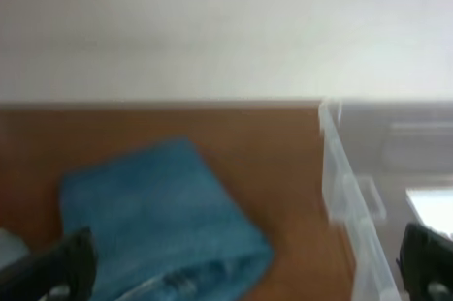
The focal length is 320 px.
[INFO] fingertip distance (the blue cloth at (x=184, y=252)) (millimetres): 242
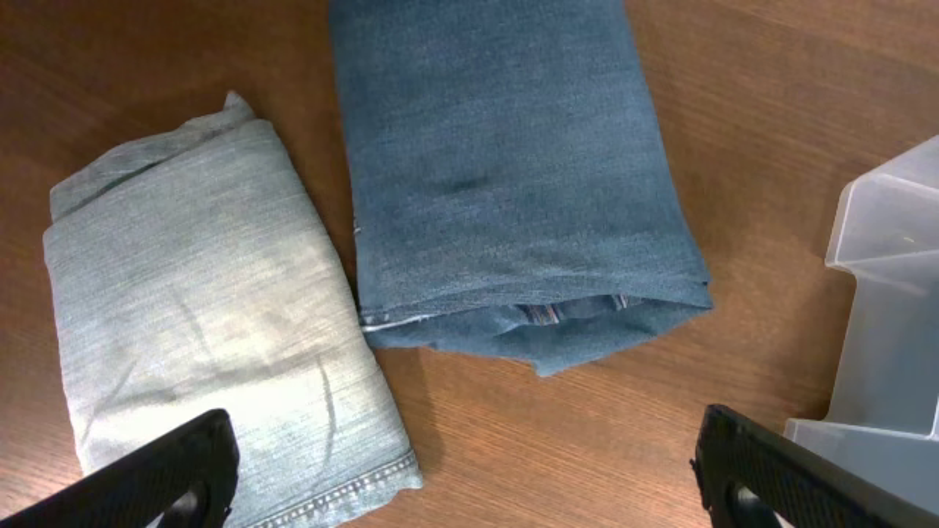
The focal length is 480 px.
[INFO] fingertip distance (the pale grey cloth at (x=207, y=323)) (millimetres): 224
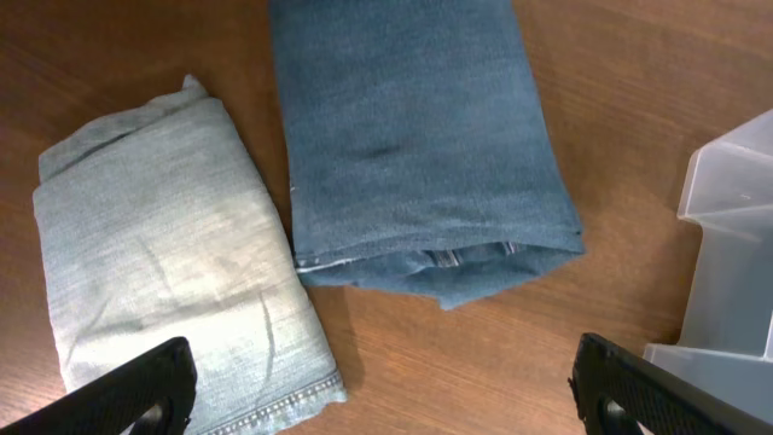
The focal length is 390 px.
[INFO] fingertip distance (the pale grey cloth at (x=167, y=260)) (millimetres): 226
